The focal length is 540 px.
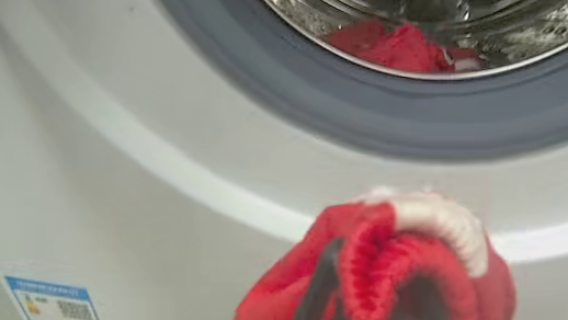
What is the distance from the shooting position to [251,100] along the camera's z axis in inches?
13.65

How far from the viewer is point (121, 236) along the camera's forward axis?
42.1cm

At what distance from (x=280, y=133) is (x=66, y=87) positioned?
12.7cm

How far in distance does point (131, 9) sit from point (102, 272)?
22.6 centimetres

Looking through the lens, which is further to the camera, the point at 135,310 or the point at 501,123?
the point at 135,310

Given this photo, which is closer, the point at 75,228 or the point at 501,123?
the point at 501,123

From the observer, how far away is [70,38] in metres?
0.345

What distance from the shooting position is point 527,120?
31.1 centimetres

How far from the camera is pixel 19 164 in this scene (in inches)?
15.48

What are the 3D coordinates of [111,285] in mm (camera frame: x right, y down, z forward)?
(-141, 105, 469)

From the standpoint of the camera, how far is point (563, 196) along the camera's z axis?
340 mm

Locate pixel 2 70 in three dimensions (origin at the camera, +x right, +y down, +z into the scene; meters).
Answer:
(-0.158, -0.049, 0.345)

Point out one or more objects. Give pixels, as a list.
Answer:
- garment (387, 277)

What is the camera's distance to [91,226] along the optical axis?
421mm

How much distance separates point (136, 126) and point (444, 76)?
21.4 cm

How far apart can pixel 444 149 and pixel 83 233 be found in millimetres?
272

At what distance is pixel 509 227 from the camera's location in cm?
36.3
